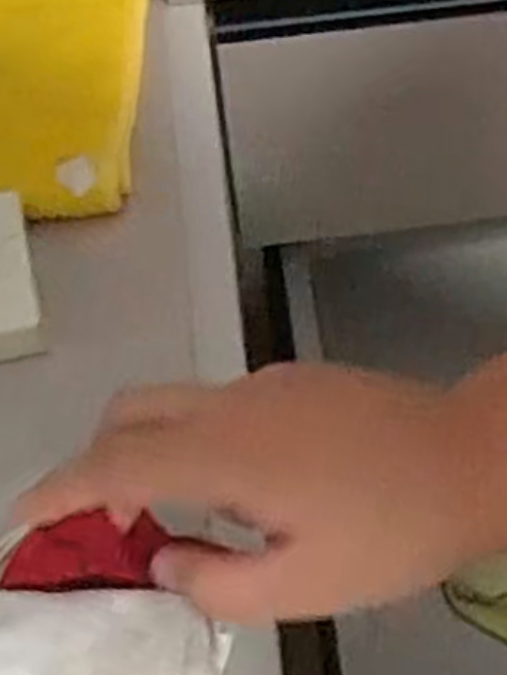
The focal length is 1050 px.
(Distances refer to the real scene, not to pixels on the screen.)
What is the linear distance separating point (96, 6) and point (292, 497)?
1.016 ft

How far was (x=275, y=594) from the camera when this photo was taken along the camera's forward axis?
0.295 m

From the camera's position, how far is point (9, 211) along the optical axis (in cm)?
44.3

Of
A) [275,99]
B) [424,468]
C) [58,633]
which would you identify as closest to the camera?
[424,468]

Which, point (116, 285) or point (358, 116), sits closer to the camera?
point (116, 285)

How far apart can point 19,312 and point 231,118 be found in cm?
35.7

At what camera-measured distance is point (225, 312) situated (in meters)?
0.463

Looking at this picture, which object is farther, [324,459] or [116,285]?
[116,285]

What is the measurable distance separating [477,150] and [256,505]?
514 millimetres

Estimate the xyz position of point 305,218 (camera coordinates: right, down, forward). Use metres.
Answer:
(0.040, -0.091, 0.793)

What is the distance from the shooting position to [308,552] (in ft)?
0.966

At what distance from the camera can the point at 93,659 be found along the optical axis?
0.329 meters

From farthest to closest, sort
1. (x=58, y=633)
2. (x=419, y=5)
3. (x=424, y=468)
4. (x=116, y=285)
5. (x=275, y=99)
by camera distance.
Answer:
(x=275, y=99), (x=419, y=5), (x=116, y=285), (x=58, y=633), (x=424, y=468)

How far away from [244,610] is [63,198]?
0.228m

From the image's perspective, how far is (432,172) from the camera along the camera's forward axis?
0.768m

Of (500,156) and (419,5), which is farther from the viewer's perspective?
(500,156)

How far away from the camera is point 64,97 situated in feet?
1.567

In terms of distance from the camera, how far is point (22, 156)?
1.519 ft

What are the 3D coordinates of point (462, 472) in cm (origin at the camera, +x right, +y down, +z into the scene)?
(5.8, 3.7, 29.2)

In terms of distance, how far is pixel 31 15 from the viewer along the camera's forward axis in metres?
0.502

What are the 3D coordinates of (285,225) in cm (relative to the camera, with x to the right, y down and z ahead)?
(2.4, -8.5, 79.5)

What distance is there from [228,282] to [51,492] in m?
0.177

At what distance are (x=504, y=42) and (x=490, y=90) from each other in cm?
4.0
